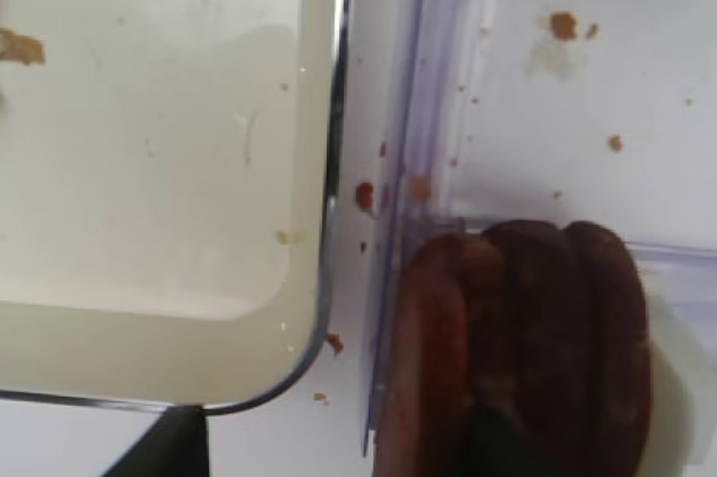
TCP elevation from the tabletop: 6.9 centimetres.
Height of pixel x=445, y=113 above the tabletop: 0.0 centimetres.
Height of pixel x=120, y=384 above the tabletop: 2.2 centimetres.
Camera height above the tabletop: 16.0 centimetres.
